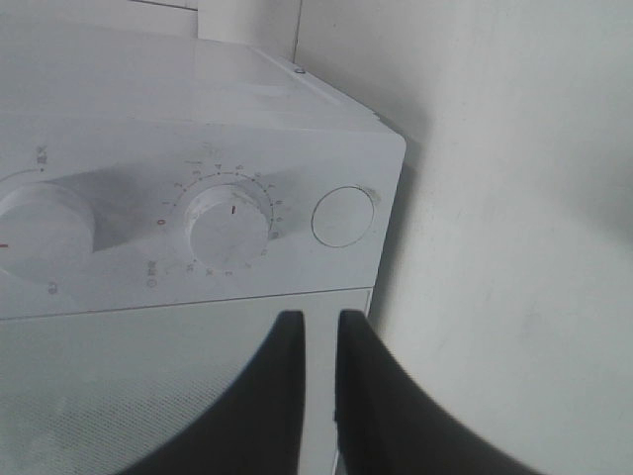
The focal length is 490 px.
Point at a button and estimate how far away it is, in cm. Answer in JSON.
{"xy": [343, 217], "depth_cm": 26.1}
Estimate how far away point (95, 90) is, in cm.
23.1
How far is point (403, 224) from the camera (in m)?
0.291
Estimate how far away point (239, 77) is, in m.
0.321
